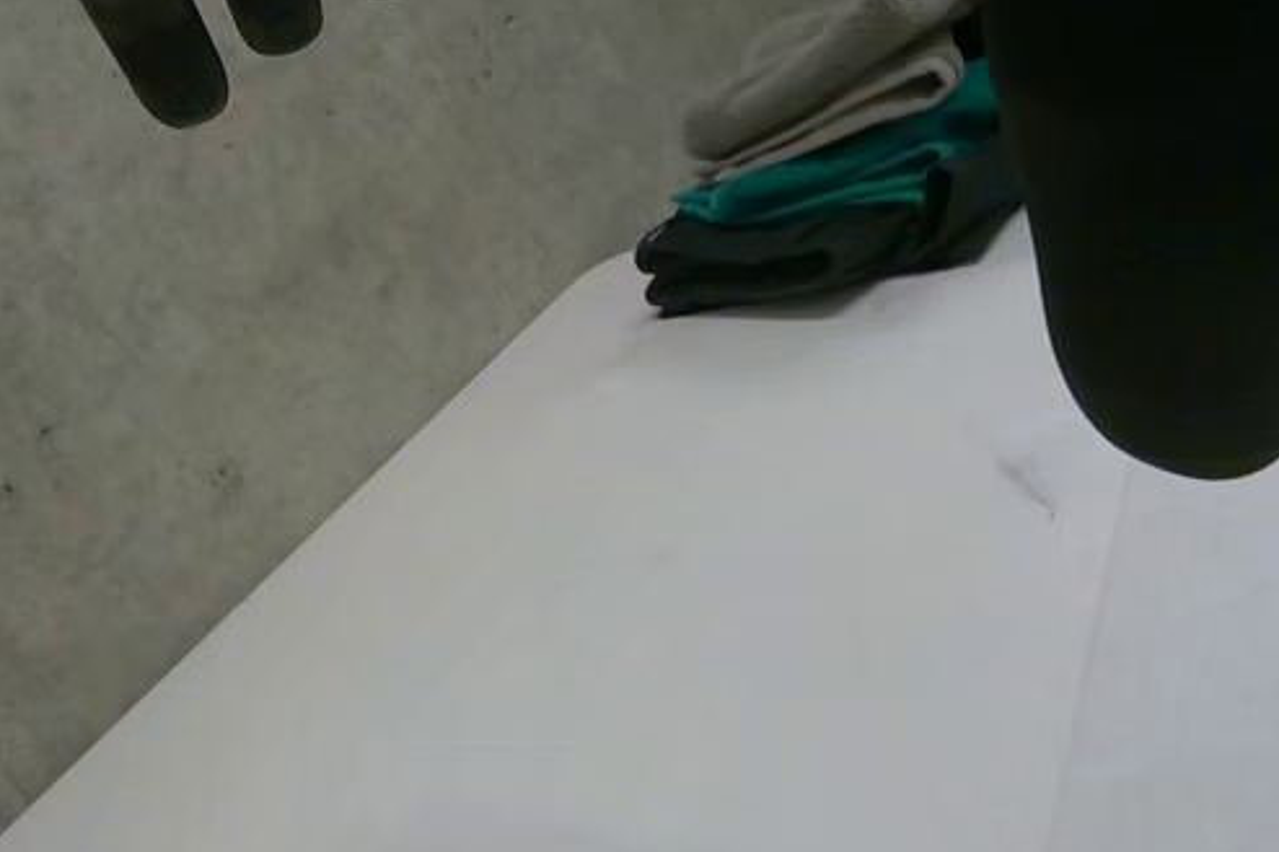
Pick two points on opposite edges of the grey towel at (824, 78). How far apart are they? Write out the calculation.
Physical size ≈ 20.1 cm
Edges: (692, 154), (964, 0)
Apparent size = √((964 − 692)² + (154 − 0)²) = 313 px
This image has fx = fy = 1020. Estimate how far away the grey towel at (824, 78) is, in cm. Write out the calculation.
Distance = focal length × physical size / apparent size = 1020 × 20.1 / 313 = 65.5 cm
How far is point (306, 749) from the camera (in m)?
0.471
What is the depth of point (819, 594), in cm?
39.0
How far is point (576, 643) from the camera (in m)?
0.438
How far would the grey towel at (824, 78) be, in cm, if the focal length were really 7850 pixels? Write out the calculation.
Distance = focal length × physical size / apparent size = 7850 × 20.1 / 313 = 504.1 cm
